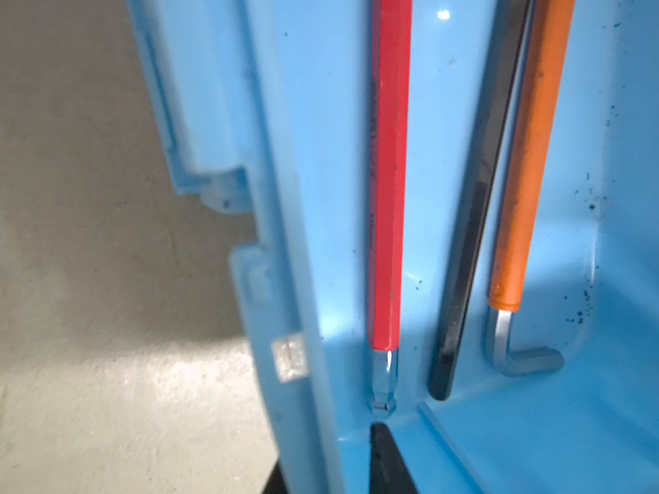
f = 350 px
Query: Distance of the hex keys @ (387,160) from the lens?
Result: Close to 107 mm.
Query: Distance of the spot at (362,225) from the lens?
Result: Close to 115 mm.
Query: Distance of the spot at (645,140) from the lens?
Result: Close to 118 mm.
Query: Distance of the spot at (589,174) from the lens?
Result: Close to 129 mm.
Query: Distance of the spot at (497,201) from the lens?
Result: Close to 123 mm.
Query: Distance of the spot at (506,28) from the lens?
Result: Close to 109 mm.
